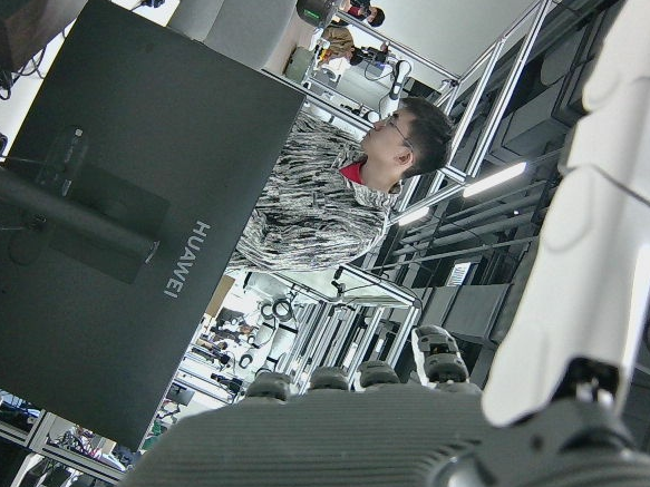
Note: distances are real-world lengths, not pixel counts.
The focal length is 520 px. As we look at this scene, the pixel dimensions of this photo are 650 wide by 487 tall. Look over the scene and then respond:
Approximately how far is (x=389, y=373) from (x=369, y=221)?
1358 millimetres

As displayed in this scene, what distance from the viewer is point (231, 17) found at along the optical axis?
1367 millimetres

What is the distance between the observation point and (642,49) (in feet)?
0.320

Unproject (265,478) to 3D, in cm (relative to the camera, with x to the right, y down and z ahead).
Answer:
(-1.0, 4.1, 8.9)

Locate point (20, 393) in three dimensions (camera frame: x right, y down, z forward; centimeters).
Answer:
(-40.5, 20.1, 69.2)

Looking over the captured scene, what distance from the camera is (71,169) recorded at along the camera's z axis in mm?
678

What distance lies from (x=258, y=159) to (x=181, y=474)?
62.2cm

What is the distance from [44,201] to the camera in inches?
23.48

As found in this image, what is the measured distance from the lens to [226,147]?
0.686 m

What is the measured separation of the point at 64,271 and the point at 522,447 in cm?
70.3

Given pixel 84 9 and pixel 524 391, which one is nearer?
pixel 524 391

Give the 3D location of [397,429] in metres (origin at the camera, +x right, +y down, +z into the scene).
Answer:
(0.014, 0.035, 0.098)

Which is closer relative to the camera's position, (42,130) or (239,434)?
(239,434)

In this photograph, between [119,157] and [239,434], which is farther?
[119,157]

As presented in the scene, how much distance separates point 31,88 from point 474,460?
2.961 ft

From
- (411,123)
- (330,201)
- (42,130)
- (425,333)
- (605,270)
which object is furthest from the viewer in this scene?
(330,201)

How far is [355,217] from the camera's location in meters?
1.513

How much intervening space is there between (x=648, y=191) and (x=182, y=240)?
2.104 ft

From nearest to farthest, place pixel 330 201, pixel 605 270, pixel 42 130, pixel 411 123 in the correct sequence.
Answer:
pixel 605 270 < pixel 42 130 < pixel 411 123 < pixel 330 201

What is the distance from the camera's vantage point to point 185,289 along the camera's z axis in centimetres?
68.7

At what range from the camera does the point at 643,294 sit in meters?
0.086

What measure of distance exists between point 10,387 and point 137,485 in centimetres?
72.9

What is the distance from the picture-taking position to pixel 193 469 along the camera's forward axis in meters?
0.092
